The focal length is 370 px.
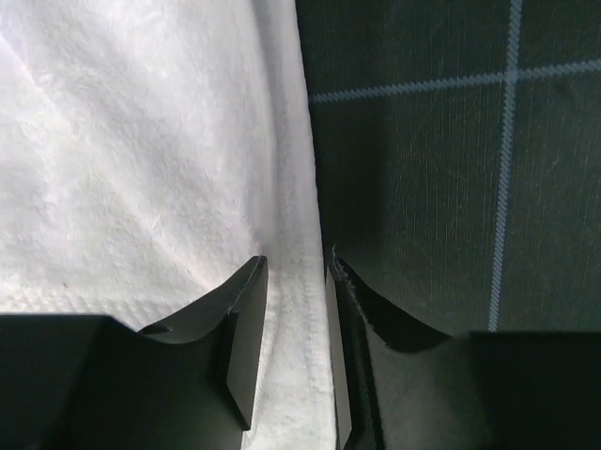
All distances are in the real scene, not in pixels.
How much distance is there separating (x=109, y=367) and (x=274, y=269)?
0.389ft

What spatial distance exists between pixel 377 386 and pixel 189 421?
3.5cm

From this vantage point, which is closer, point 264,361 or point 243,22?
point 243,22

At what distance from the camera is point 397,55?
0.122 meters

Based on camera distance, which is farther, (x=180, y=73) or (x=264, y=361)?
(x=264, y=361)

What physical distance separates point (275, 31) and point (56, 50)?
88 mm

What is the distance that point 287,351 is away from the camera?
0.175m

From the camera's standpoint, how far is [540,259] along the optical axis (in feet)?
0.440

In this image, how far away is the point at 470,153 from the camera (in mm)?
127

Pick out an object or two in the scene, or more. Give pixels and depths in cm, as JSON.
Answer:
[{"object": "white towel", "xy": [141, 141], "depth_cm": 14.8}]

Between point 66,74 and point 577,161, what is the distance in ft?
0.625

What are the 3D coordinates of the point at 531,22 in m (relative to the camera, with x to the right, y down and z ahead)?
(0.069, -0.061, 0.109)

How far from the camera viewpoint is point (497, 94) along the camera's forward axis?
11.8 cm

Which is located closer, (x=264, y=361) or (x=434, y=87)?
(x=434, y=87)

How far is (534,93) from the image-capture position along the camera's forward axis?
115 mm

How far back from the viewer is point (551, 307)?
0.140m

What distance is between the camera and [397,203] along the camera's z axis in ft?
0.462

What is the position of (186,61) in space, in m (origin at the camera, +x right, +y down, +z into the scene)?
(-0.042, -0.059, 0.132)
